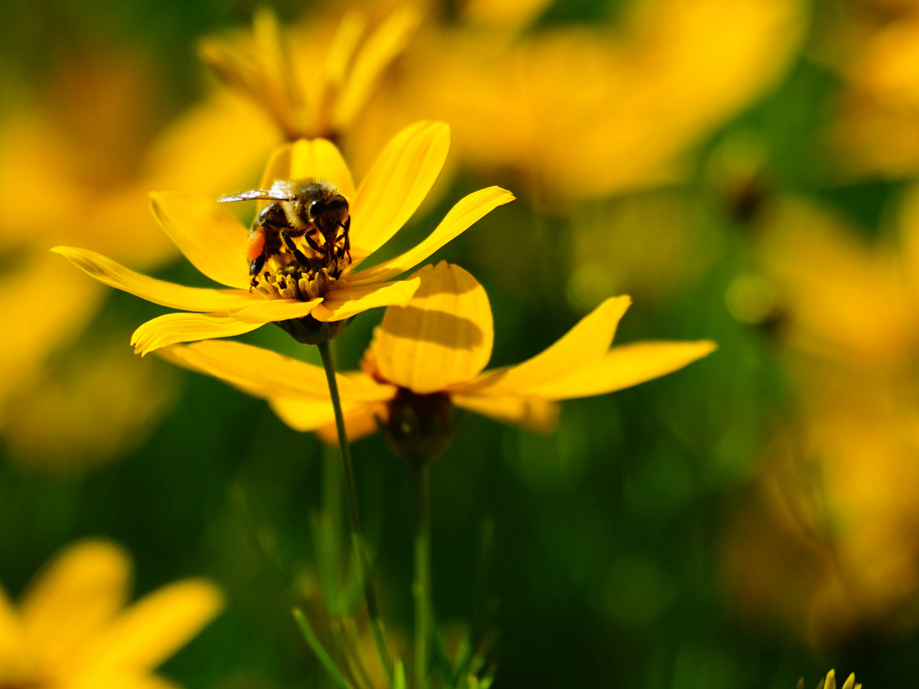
1. Say which is physically larger, the honey bee or the yellow flower located at (x=441, y=365).
a: the honey bee
b: the yellow flower
b: the yellow flower
2. Taking depth into account, what's the distance between the honey bee located at (x=297, y=224) and the yellow flower located at (x=441, y=365)?
a: 1.9 cm
b: 0.9 cm
a: 1.9 cm
